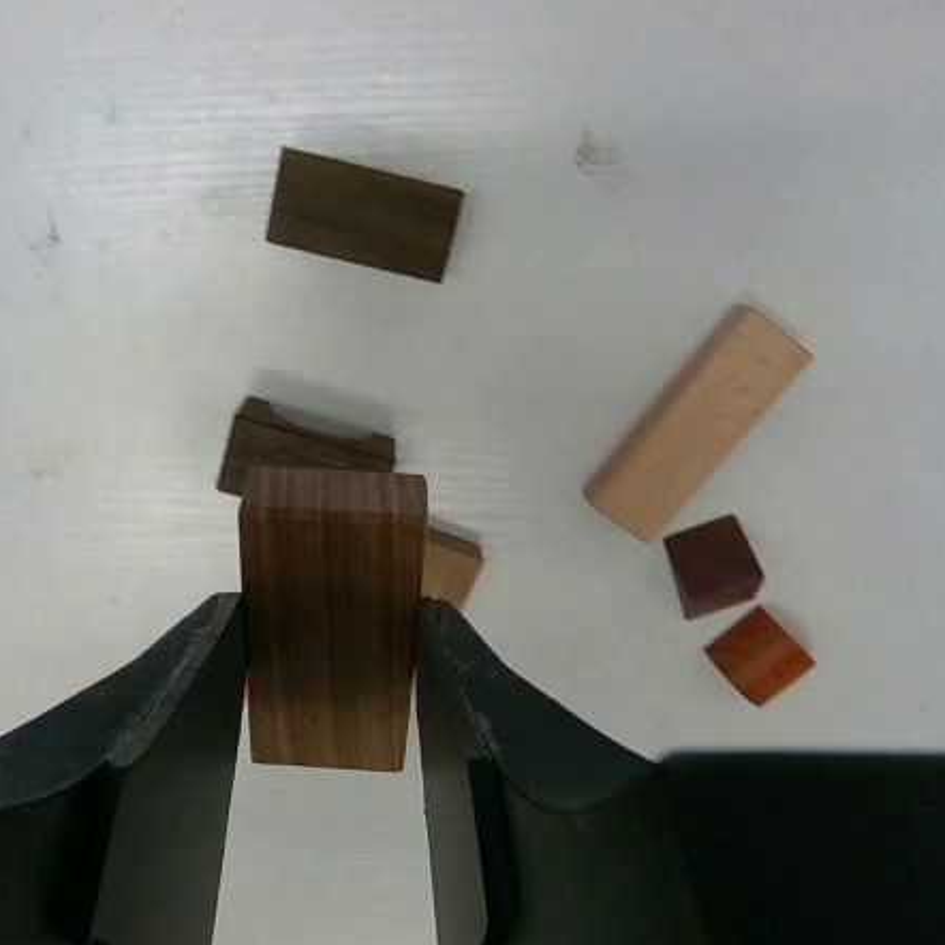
Looking at a see-through print of this image from the printed side, is the brown wood block located at (x=330, y=612) to the right or left of the light tan bar located at (x=698, y=422)?
left
If the camera's far clipping plane were pulled steadily inward, which of the light tan bar located at (x=698, y=422) or the brown wood block located at (x=330, y=612) would get clipped first?
the light tan bar
If the camera image were flipped horizontally, on which side of the light tan bar located at (x=698, y=422) would the brown wood block located at (x=330, y=612) appear, right or left?
right
If the photo were read like a map with north at the top, which of the dark brown bar located at (x=366, y=212) or the brown wood block located at (x=330, y=612) would be further south?
the brown wood block
To avoid crossing, the arm entering from the image's left edge should take which object, the dark brown bar located at (x=366, y=212) or the maroon cube located at (x=715, y=565)?
the dark brown bar
